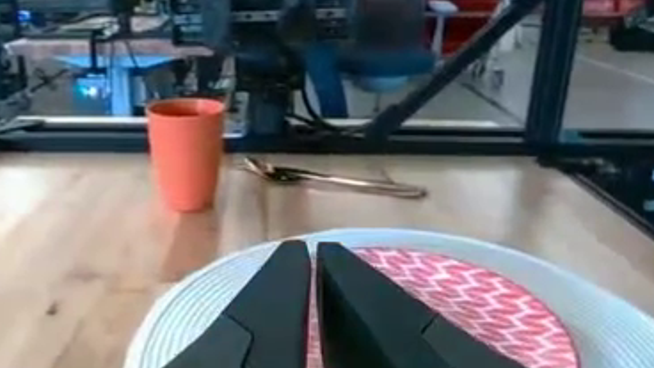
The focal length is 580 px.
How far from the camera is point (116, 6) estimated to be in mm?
2206

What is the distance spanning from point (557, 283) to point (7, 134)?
26.83 inches

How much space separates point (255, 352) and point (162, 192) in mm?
545

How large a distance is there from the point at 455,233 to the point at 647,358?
0.198m

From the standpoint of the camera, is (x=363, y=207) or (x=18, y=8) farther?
(x=18, y=8)

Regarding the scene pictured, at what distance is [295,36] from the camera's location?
0.567 meters

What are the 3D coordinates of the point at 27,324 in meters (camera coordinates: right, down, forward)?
(-0.213, 0.100, 0.391)

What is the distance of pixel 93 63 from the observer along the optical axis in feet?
6.911

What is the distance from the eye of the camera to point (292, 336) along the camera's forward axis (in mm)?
69

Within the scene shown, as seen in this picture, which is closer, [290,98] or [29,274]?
[29,274]

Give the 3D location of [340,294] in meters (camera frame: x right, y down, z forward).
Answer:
(0.002, 0.016, 0.085)

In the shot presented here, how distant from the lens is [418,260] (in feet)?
1.558

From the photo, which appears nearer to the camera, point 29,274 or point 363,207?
point 29,274

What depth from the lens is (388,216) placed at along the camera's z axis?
0.600 m

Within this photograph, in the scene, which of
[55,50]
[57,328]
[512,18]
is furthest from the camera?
[55,50]

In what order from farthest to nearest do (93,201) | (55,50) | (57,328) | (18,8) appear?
(18,8)
(55,50)
(93,201)
(57,328)

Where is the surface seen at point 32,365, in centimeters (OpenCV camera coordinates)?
(-18.9, 11.7, 35.2)

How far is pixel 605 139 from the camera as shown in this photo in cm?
81.7

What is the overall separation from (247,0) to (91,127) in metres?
0.343

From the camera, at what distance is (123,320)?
0.404 metres

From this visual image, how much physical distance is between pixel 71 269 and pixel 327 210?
10.26 inches

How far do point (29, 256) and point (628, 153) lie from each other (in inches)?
29.30

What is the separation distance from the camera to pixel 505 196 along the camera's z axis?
66.5 centimetres
